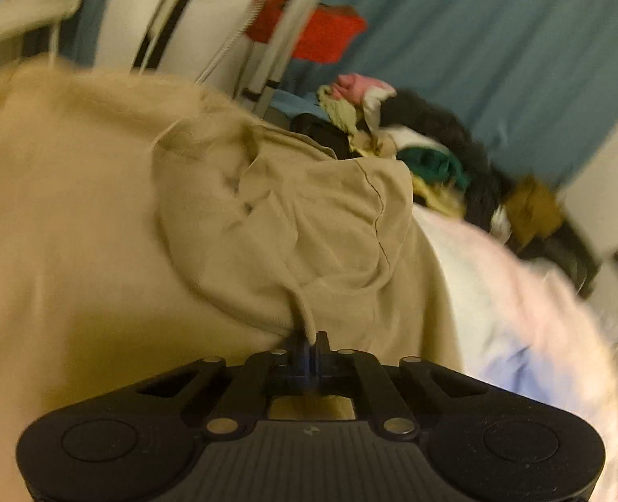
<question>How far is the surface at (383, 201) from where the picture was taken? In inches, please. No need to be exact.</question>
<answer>9 inches</answer>
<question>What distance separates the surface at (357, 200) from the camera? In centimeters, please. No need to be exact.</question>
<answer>22 centimeters</answer>
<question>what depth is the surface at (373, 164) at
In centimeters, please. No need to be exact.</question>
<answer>24 centimeters</answer>
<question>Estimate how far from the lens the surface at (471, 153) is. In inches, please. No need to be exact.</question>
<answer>34 inches</answer>
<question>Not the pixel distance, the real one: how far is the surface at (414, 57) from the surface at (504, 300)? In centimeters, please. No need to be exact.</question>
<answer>111 centimeters</answer>
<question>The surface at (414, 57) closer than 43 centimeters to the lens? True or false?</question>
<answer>false</answer>
